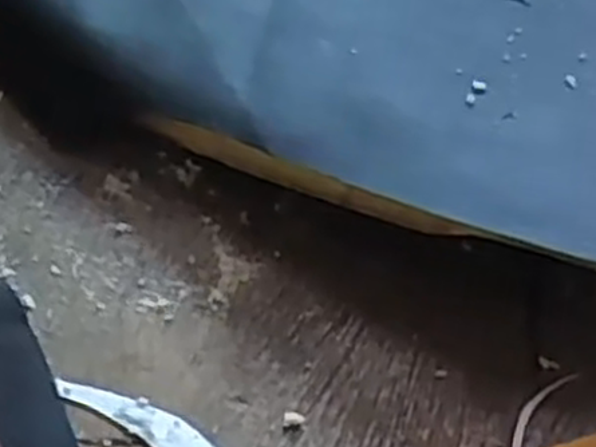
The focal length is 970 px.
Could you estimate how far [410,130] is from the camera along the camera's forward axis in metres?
0.574

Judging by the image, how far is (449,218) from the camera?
1.758 ft

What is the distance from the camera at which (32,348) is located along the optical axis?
565mm

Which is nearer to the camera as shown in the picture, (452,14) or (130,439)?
(130,439)

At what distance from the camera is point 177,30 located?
641 millimetres

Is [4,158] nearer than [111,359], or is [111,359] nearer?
[111,359]

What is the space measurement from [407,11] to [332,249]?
166mm

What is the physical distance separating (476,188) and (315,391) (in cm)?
14.8

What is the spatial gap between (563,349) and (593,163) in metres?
0.114

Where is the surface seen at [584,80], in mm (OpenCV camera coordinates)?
(175, -88, 595)

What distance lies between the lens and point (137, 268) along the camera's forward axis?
0.606 meters

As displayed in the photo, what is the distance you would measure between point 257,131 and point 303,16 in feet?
0.352

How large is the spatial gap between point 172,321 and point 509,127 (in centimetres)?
23.1

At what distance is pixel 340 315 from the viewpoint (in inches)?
23.51

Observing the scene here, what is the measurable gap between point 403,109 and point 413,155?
0.040 meters

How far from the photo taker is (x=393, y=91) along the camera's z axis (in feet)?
1.949

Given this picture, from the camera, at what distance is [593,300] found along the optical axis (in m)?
0.601

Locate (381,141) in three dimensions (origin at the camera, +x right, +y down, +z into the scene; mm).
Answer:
(49, -49, 572)

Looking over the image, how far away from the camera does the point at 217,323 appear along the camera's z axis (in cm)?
58.6

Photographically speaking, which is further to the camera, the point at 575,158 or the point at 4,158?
the point at 4,158

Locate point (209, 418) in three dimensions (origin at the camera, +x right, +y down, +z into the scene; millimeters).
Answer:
(-50, 109, 553)
